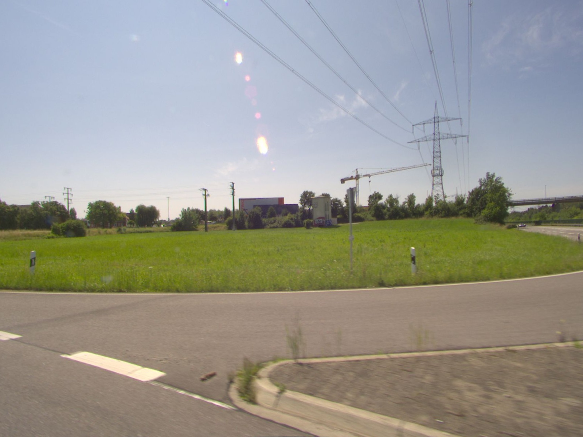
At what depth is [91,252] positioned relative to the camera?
27.0m

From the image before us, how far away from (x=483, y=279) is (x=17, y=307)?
12.0 m

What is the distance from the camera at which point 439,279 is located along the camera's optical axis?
33.9ft

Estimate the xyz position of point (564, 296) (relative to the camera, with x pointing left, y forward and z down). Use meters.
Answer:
(-6.09, 8.03, 1.68)

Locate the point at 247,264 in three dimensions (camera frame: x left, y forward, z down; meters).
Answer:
(2.15, 17.32, 2.15)

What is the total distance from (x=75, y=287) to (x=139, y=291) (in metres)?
1.79

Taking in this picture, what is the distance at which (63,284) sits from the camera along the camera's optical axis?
31.3ft

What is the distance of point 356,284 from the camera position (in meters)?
9.89

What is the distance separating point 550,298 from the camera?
7.74 metres

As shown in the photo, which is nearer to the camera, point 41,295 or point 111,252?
point 41,295

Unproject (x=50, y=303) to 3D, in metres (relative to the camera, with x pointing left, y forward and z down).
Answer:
(5.20, 7.62, 1.77)

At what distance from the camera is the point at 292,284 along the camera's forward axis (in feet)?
32.5

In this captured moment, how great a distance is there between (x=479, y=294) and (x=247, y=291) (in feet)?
18.4

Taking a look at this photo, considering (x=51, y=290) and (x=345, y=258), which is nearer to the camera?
(x=51, y=290)

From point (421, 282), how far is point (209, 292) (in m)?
5.91

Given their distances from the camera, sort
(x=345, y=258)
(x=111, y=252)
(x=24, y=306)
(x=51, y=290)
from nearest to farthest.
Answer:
(x=24, y=306)
(x=51, y=290)
(x=345, y=258)
(x=111, y=252)

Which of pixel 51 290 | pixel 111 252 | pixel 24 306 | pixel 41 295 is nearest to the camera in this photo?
pixel 24 306

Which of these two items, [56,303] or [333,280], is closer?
[56,303]

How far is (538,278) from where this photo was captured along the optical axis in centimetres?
1119

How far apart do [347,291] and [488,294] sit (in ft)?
10.7

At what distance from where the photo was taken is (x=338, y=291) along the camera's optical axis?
9.18 m

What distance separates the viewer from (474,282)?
35.1 feet

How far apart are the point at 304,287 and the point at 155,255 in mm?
17208
